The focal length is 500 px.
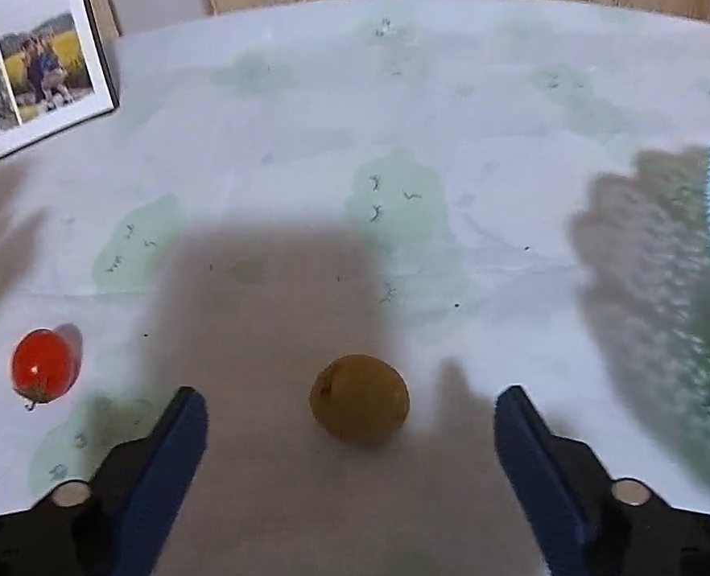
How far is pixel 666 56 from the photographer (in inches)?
12.15

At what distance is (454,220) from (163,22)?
0.67m

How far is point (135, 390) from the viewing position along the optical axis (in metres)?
0.17

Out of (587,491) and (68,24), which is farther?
(68,24)

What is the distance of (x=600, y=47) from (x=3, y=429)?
0.44m

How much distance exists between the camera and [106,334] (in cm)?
18.4

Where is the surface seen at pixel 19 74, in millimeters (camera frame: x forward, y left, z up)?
(292, 259, 163)

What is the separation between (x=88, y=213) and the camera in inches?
9.59

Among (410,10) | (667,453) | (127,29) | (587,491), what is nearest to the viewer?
(587,491)

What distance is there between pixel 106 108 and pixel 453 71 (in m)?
0.26

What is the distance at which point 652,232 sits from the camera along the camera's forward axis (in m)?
0.19

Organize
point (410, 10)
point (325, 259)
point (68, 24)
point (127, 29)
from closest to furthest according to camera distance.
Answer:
point (325, 259), point (68, 24), point (410, 10), point (127, 29)

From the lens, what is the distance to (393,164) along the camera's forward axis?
0.24 m

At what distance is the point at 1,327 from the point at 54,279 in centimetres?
3.7

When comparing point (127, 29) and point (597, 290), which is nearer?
point (597, 290)

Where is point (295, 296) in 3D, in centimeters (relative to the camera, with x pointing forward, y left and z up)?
(18.7, 2.2, -0.3)

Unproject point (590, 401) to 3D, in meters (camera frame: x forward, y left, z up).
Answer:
(0.143, -0.075, -0.037)

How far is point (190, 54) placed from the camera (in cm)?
36.7

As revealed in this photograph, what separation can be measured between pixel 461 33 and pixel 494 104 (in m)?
0.12

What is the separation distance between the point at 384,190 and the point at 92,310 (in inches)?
5.58

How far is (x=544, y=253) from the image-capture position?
18.7 cm

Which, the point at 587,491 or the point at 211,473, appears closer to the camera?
the point at 587,491

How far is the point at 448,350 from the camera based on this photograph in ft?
0.54
